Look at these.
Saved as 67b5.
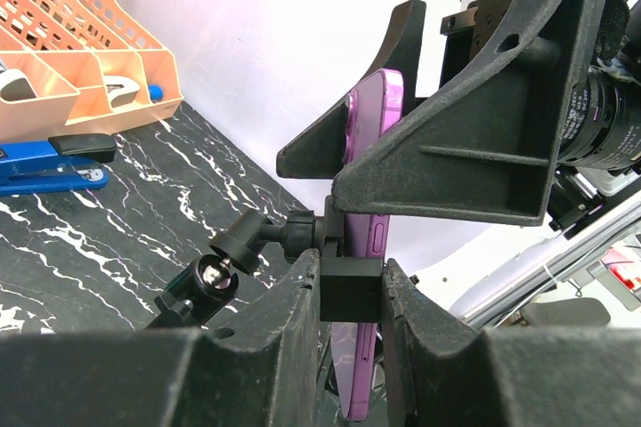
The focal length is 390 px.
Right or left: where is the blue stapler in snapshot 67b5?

left

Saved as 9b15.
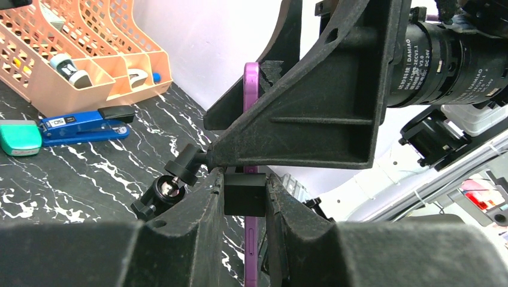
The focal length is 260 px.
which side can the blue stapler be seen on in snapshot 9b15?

left

